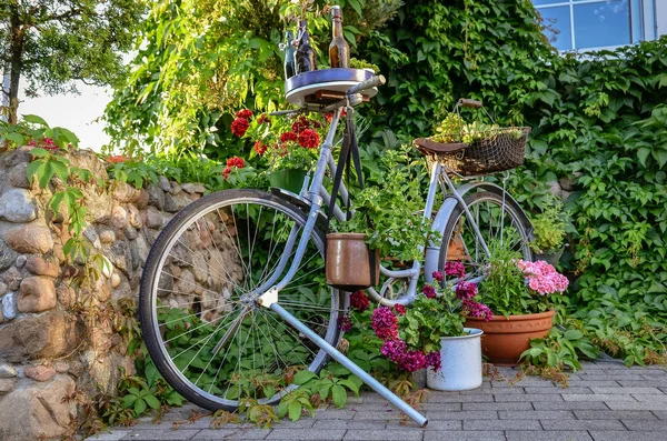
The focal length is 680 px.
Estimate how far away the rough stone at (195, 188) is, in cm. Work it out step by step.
Edge pixels: (181, 188), (206, 188)
Physical size ≈ 12.5 cm
Size in pixels = 206 - 181 = 25 px
Distance from the camera = focal length × physical size / size in pixels = 680 × 12.5 / 25 = 340.0 cm
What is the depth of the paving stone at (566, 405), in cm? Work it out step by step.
Edge pixels: (531, 405), (609, 407)
Physical size ≈ 28.6 cm
Size in pixels = √((609 - 531)² + (407 - 405)²) = 78 px
Distance from the camera = focal length × physical size / size in pixels = 680 × 28.6 / 78 = 249.3 cm
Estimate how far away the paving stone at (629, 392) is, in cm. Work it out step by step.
Edge pixels: (591, 390), (661, 391)
Physical size ≈ 28.3 cm
Size in pixels = √((661 - 591)² + (391 - 390)²) = 70 px
Distance from the camera = focal length × physical size / size in pixels = 680 × 28.3 / 70 = 274.9 cm
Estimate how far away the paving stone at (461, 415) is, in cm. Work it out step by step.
Edge pixels: (426, 416), (496, 415)
Physical size ≈ 25.2 cm
Size in pixels = √((496 - 426)² + (416 - 415)²) = 70 px
Distance from the camera = focal length × physical size / size in pixels = 680 × 25.2 / 70 = 244.8 cm
